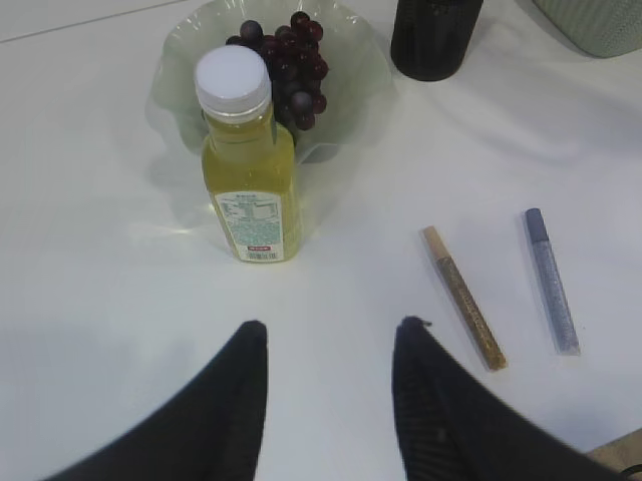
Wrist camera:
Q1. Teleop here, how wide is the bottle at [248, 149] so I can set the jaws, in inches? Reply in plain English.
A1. Side to side, the width of the bottle at [248, 149] is about 2.4 in.

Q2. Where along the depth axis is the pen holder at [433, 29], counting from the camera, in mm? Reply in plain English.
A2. In this image, the depth of the pen holder at [433, 29] is roughly 470 mm.

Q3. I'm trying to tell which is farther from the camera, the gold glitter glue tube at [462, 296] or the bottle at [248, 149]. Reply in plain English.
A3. Comparing how far the gold glitter glue tube at [462, 296] and the bottle at [248, 149] are from the camera, the farther is the gold glitter glue tube.

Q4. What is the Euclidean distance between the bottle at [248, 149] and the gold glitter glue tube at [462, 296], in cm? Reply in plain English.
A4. The direct distance between the bottle at [248, 149] and the gold glitter glue tube at [462, 296] works out to 22.2 cm.

